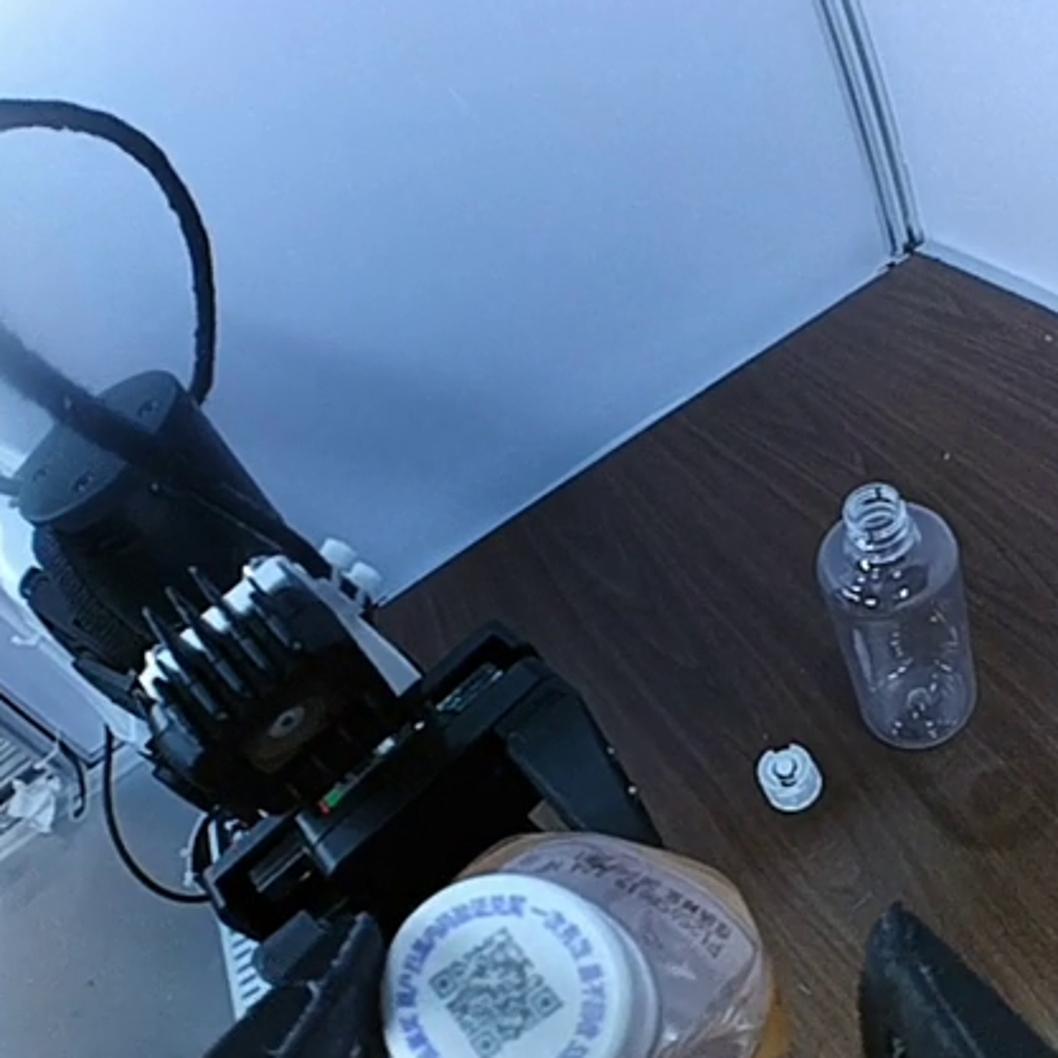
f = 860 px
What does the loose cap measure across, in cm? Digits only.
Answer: 3.5
